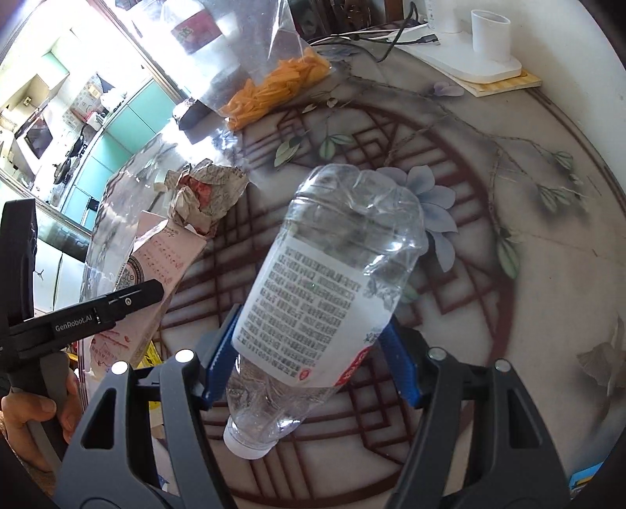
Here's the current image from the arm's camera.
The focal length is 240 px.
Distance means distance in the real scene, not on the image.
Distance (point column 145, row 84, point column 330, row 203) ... 265.3 centimeters
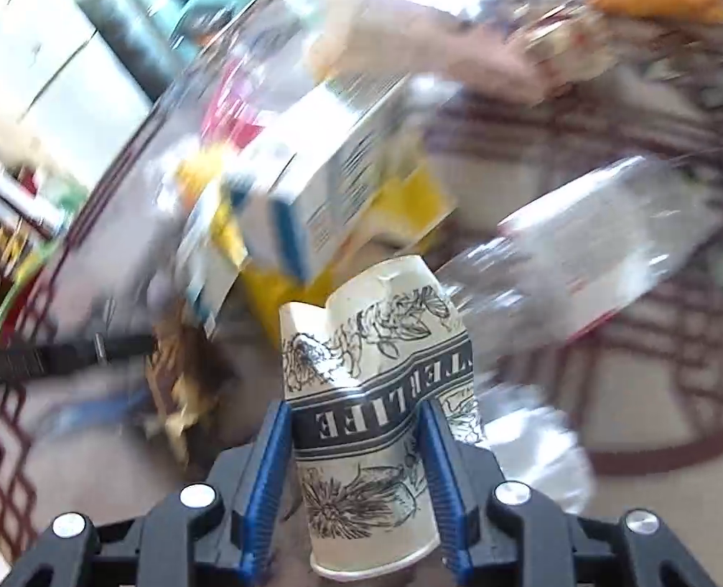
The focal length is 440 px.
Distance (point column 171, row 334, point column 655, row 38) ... 46.9 centimeters
